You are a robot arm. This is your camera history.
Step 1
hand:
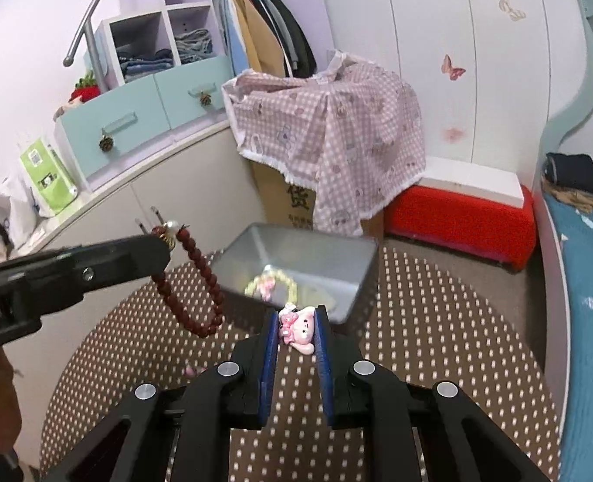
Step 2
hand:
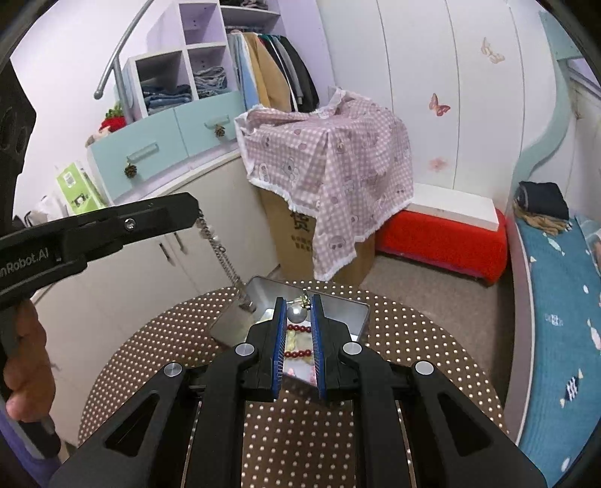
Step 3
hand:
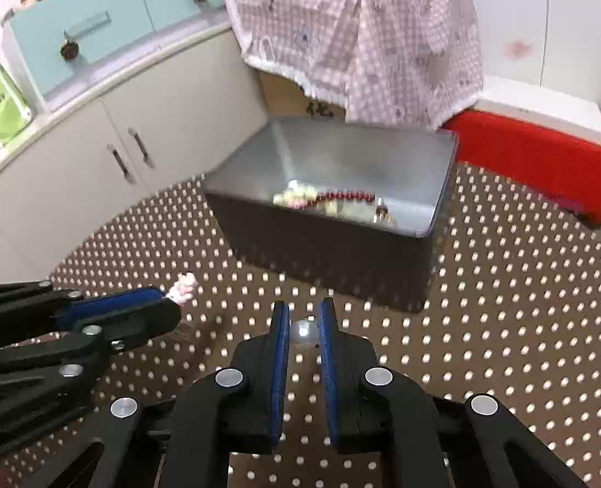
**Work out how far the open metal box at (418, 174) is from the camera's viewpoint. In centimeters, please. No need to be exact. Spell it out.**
Twenty-three centimetres

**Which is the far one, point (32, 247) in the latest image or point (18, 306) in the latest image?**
Point (32, 247) in the latest image

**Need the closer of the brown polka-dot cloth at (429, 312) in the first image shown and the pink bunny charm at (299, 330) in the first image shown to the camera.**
The pink bunny charm

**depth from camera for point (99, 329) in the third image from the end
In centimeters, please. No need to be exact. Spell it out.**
Thirty centimetres

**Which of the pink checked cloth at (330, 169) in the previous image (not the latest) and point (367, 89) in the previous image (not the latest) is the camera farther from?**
Point (367, 89) in the previous image (not the latest)

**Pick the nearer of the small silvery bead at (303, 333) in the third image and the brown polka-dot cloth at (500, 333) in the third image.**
The small silvery bead

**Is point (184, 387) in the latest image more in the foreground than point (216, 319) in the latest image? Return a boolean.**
True

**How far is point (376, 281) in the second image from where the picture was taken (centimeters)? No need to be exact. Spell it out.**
One hundred twenty-four centimetres

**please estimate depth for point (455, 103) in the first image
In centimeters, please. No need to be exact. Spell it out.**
One hundred five centimetres

